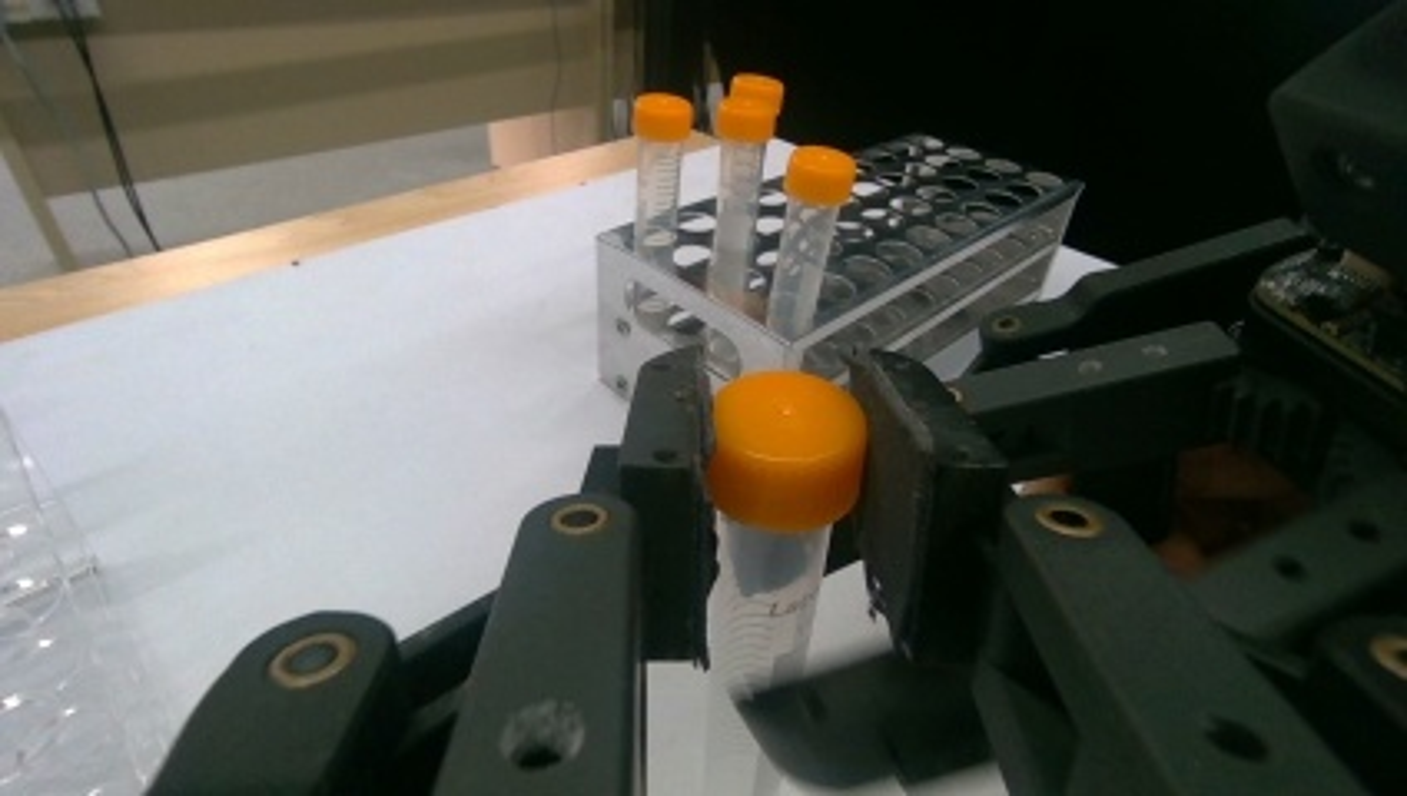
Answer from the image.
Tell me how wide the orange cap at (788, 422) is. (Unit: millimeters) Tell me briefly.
The orange cap at (788, 422) is approximately 19 millimetres in width.

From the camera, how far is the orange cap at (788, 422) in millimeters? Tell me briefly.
The orange cap at (788, 422) has a depth from the camera of 90 millimetres.

